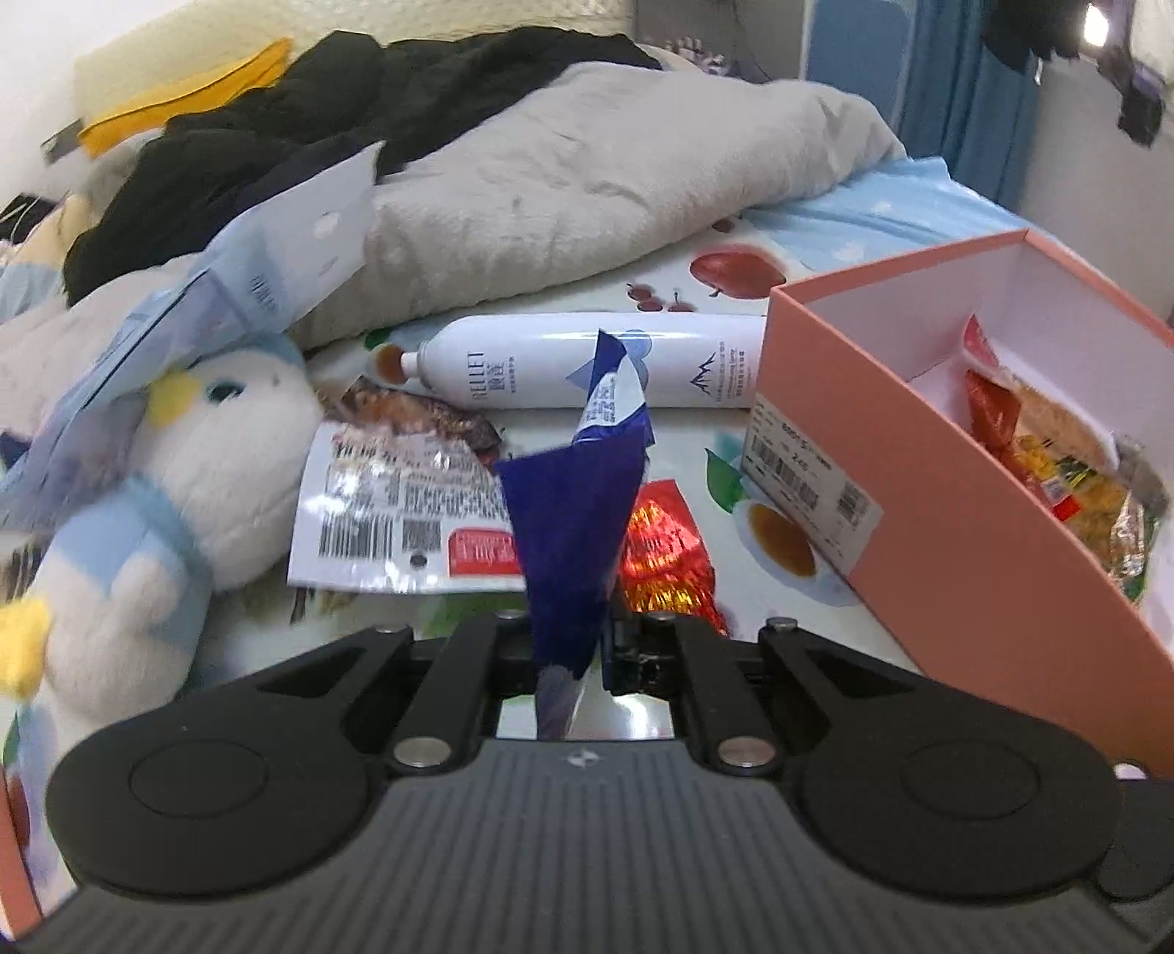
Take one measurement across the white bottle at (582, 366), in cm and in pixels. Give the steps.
Physical size ≈ 5.6 cm
Edges: (582, 312), (582, 406)
Size in pixels = 406 − 312 = 94 px
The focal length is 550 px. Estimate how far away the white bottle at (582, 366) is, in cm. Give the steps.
Depth = focal length × physical size / size in pixels = 550 × 5.6 / 94 = 32.8 cm
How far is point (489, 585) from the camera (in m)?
0.229
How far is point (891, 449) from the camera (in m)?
0.198
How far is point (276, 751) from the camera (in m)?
0.054
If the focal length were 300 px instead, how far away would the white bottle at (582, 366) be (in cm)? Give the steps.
Depth = focal length × physical size / size in pixels = 300 × 5.6 / 94 = 17.9 cm
